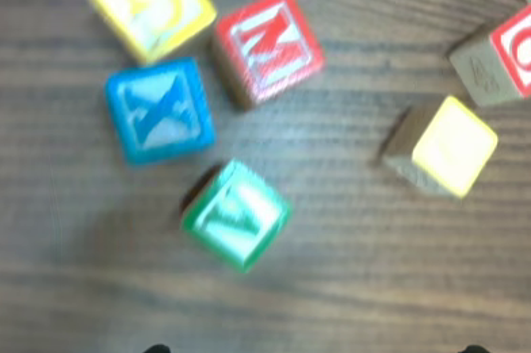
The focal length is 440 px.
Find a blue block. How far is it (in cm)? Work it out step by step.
Pixel: (156, 96)
Edges: (114, 123), (205, 100)
Size in pixels = √((205 − 114)² + (123 − 100)²) = 94 px
Real size ≈ 3.0 cm
Depth = focal length × real size ÷ size in pixels = 440 × 3.0 ÷ 94 = 14.0 cm
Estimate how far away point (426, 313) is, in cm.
21.4
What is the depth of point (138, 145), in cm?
14.5
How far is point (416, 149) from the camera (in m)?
0.172
